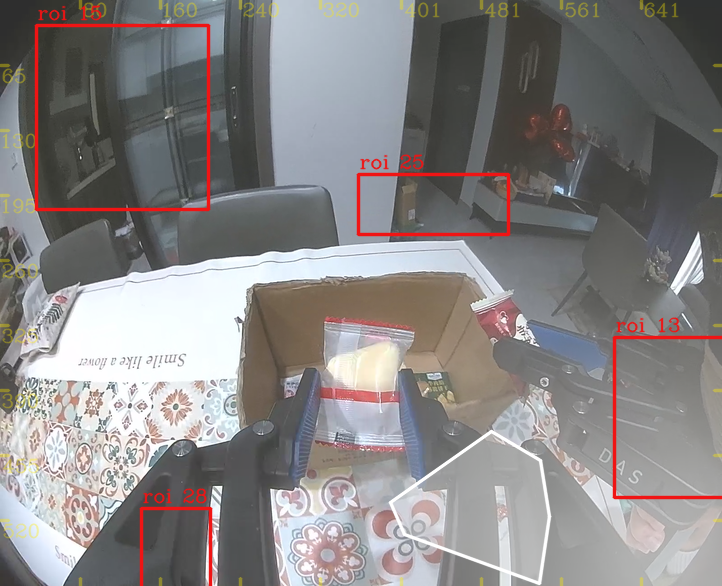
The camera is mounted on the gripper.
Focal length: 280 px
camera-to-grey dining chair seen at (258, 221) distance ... 21.9 in
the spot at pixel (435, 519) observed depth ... 9.0 in
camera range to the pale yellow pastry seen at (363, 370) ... 4.9 in
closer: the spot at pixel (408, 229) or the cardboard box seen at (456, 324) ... the cardboard box seen at (456, 324)
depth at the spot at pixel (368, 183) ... 49.1 in
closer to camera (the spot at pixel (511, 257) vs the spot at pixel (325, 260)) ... the spot at pixel (325, 260)
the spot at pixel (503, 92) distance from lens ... 59.1 in
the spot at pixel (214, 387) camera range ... 13.0 in
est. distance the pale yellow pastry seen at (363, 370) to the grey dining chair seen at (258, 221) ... 20.9 in
